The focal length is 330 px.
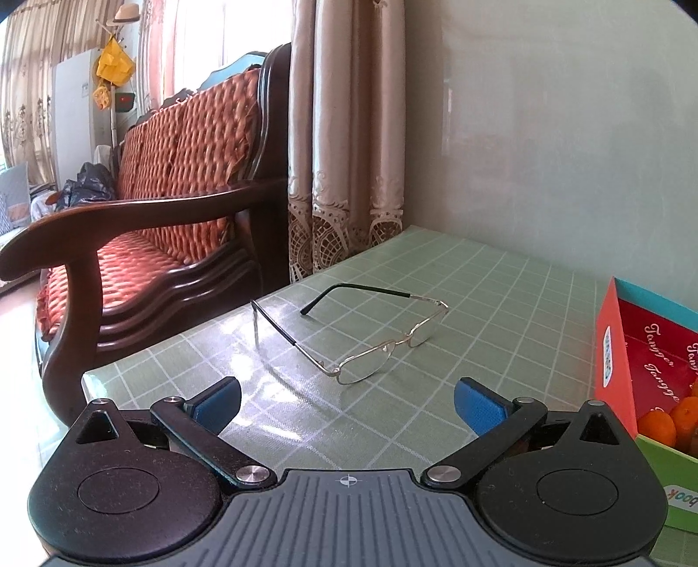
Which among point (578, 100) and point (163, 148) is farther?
point (163, 148)

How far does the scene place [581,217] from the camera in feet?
1.318

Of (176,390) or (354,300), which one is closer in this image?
(176,390)

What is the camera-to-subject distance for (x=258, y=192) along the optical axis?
58.9 centimetres

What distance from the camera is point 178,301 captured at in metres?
0.566

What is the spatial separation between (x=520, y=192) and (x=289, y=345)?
0.439 metres

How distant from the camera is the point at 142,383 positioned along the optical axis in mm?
204

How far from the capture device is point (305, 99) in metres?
0.470

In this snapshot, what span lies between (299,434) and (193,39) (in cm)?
175.0

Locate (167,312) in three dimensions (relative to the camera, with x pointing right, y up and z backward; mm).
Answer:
(-340, -22, -548)

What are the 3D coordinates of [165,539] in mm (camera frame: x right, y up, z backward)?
(-30, -40, -37)

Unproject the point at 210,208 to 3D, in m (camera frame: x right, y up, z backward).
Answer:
(-0.237, 0.157, -0.509)

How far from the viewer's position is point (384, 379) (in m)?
0.223

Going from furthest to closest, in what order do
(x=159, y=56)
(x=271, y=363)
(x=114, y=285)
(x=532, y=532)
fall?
(x=159, y=56) > (x=114, y=285) > (x=271, y=363) > (x=532, y=532)

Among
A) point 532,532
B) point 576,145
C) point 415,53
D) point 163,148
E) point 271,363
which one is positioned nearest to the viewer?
point 532,532

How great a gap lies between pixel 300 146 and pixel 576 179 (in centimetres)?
45.5

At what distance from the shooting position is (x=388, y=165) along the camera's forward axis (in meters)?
0.526

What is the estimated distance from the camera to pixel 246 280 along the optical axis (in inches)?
25.96

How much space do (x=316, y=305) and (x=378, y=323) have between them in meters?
0.063

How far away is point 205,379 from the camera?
21.4cm

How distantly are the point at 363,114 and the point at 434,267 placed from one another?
0.314 m

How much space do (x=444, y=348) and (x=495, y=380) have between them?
0.051 metres

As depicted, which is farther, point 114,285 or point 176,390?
point 114,285
